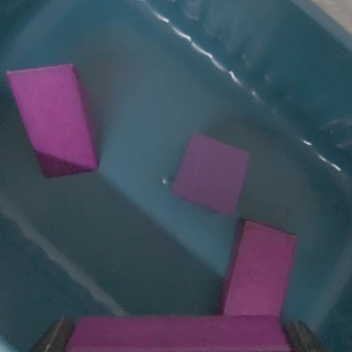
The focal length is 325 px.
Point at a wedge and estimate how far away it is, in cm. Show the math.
Location: (54, 116)
Endpoints: (40, 67), (69, 173)
Span in the image = √((69 − 40)² + (173 − 67)²) = 110 px
Physical span ≈ 5.4 cm
Depth = focal length × physical span ÷ span in the image = 325 × 5.4 ÷ 110 = 16.0 cm
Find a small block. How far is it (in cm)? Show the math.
Location: (211, 172)
Endpoints: (180, 162), (243, 185)
Span in the image = √((243 − 180)² + (185 − 162)²) = 67 px
Physical span ≈ 3.2 cm
Depth = focal length × physical span ÷ span in the image = 325 × 3.2 ÷ 67 = 15.5 cm
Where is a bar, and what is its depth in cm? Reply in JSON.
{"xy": [260, 270], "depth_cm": 16.7}
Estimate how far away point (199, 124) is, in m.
0.19
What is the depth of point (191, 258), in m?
0.18
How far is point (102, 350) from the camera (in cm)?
7.9
